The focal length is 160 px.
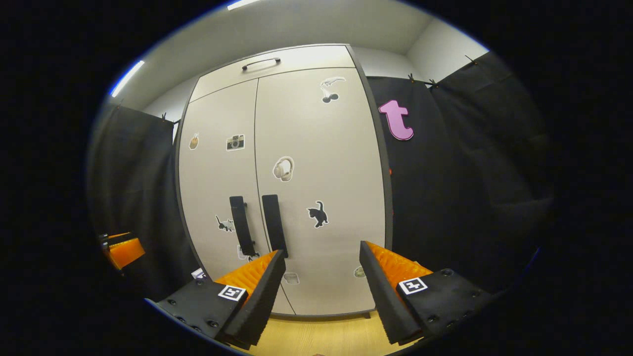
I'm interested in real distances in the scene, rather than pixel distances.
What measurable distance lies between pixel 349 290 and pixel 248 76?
0.711 m

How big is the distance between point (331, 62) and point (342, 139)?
0.911ft

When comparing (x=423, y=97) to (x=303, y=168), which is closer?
(x=303, y=168)

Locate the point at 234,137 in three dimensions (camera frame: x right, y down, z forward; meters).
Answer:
(-0.195, -0.118, 0.323)

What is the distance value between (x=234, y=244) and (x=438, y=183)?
0.965 meters

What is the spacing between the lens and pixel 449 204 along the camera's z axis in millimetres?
672

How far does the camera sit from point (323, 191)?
1.009 feet

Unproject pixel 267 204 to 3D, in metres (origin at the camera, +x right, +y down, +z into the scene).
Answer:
(-0.095, 0.049, 0.287)

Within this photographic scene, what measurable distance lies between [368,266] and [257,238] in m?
0.279

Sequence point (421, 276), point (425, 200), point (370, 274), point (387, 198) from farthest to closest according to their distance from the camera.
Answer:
point (425, 200)
point (387, 198)
point (370, 274)
point (421, 276)

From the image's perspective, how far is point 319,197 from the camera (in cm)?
30.8

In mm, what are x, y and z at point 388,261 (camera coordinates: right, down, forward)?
(59, 75, 106)

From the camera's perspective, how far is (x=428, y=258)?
66.8 cm

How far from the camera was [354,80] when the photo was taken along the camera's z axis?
0.308 meters

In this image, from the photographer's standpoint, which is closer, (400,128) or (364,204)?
(364,204)

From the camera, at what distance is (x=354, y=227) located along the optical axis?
0.995ft

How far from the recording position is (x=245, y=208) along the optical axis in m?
0.321

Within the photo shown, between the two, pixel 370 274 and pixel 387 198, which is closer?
pixel 370 274

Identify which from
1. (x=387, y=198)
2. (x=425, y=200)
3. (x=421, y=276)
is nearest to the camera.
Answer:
(x=421, y=276)

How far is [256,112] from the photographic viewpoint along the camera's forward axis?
31.9cm

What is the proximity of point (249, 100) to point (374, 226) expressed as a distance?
1.449 ft

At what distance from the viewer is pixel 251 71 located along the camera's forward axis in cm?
32.3

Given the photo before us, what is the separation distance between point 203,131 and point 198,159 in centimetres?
9.0
